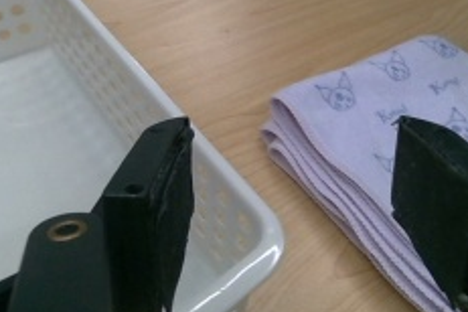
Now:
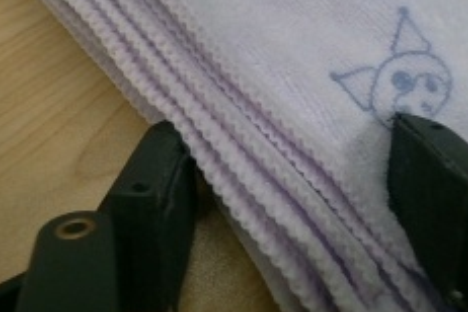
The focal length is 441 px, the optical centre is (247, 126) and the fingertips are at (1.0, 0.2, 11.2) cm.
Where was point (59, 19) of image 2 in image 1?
[315, 200]
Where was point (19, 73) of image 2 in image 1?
[299, 227]
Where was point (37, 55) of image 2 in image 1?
[306, 218]
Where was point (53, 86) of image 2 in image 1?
[314, 233]
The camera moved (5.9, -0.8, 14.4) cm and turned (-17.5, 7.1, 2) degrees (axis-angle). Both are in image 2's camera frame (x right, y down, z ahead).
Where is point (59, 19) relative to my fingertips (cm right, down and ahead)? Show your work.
In image 1: (315, 200)
Lens distortion: small
Corrected for the turn = (315, 200) rotated by (17.5, -7.1, -2) degrees = (259, 63)
Shift in x = 259 - 59 = 200 px
Pixels from centre = 259 - 247 = 12 px
Depth = (focal length * move right - pixels from centre * move ahead) / shift = (441 * 5.9 - 12 * 14.4) / 200 = (2601.9 - 172.8) / 200 = 2429.1 / 200 = 12.1 cm
Right of the camera = (x - centre x) * depth / focal length = (59 - 247) * 12.1 / 441 = -5.2 cm
Down from the camera = (y - centre y) * depth / focal length = (19 - 126) * 12.1 / 441 = -2.9 cm
From the fingertips = (right, down, depth) - fingertips = (-5.2, -2.9, 12.1) - (1.0, 0.2, 11.2) = (-6.2, -3.1, 0.9) cm
Would closing now pinch that exact spot? no
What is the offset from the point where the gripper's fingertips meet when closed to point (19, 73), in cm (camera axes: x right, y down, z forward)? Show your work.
In image 1: (299, 227)
Lens distortion: small
Corrected for the turn = (299, 227) rotated by (17.5, -7.1, -2) degrees = (244, 89)
Shift in x = 244 - 19 = 225 px
Pixels from centre = 244 - 247 = -3 px
Depth = (focal length * move right - pixels from centre * move ahead) / shift = (441 * 5.9 - (-3) * 14.4) / 225 = (2601.9 - (-43.2)) / 225 = 2645.1 / 225 = 11.8 cm
Right of the camera = (x - centre x) * depth / focal length = (19 - 247) * 11.8 / 441 = -6.1 cm
Down from the camera = (y - centre y) * depth / focal length = (73 - 126) * 11.8 / 441 = -1.4 cm
From the fingertips = (right, down, depth) - fingertips = (-6.1, -1.4, 11.8) - (1.0, 0.2, 11.2) = (-7.1, -1.6, 0.6) cm
Would closing now pinch that exact spot? no
